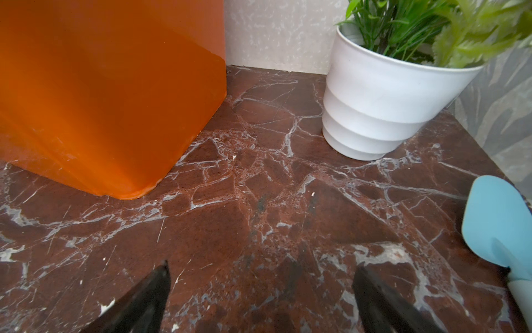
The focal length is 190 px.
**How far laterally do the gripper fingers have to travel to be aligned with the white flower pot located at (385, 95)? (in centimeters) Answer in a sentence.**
The sideways correction needed to align the end effector with the white flower pot is 11.2cm right.

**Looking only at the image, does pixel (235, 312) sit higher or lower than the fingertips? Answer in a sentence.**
Pixel (235, 312) is lower in the image.

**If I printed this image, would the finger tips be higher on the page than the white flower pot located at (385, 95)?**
No.

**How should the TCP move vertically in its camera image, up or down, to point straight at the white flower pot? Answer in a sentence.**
In the camera picture, the vertical way to aim at the white flower pot is up.

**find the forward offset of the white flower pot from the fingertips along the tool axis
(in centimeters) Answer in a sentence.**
The fingertips would draw level with the white flower pot after a forward move of 10.9cm.

